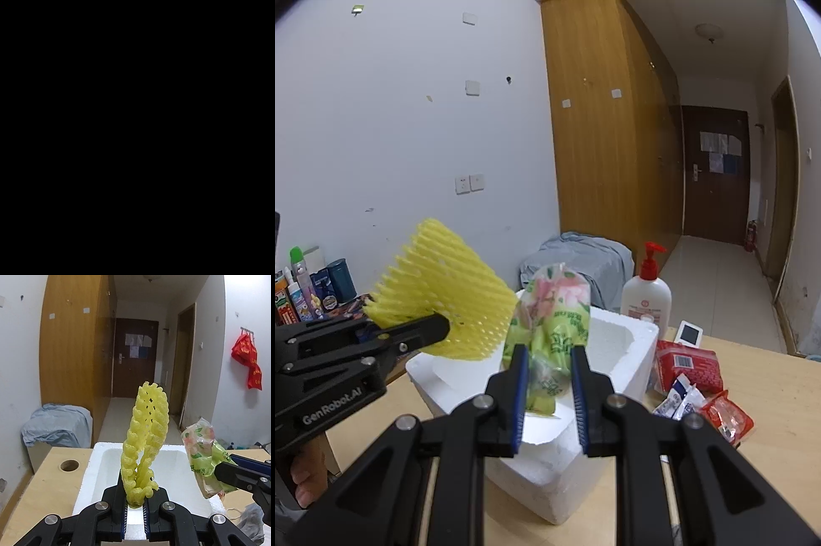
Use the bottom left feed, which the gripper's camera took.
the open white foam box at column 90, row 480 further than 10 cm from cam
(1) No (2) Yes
2
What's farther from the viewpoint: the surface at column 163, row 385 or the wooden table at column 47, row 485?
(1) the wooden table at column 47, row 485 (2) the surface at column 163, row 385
2
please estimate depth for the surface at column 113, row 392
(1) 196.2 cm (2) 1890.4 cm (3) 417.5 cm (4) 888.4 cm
3
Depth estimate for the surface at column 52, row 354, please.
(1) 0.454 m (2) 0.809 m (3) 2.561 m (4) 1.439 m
4
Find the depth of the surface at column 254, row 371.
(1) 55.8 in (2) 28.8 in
1
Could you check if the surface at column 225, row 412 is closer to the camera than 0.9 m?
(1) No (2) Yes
1
